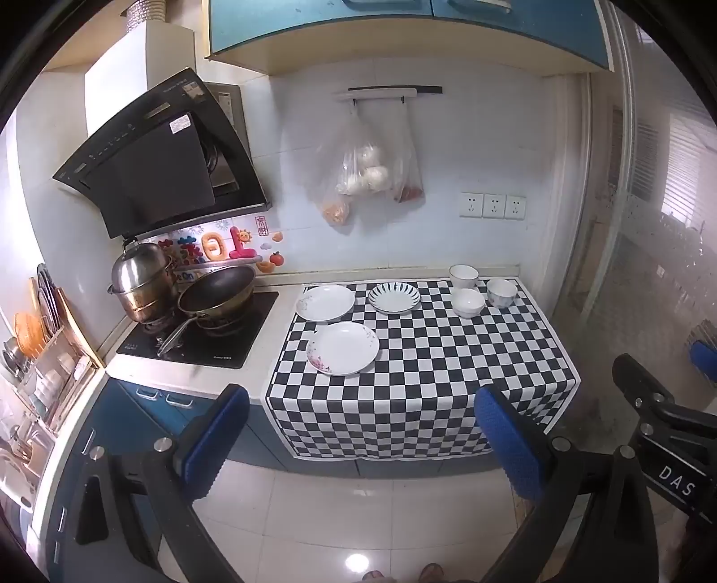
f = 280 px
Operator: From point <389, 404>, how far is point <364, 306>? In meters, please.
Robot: Best guess: 0.424 meters.
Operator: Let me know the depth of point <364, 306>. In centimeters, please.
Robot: About 101.7 centimeters from the camera.
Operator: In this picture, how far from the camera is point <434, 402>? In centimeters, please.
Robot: I'd estimate 67.4 centimeters.
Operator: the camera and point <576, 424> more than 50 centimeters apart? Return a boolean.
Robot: true
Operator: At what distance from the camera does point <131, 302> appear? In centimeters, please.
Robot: Point <131, 302> sits about 84.5 centimeters away.
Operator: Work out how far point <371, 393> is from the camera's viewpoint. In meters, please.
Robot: About 0.706 meters from the camera.
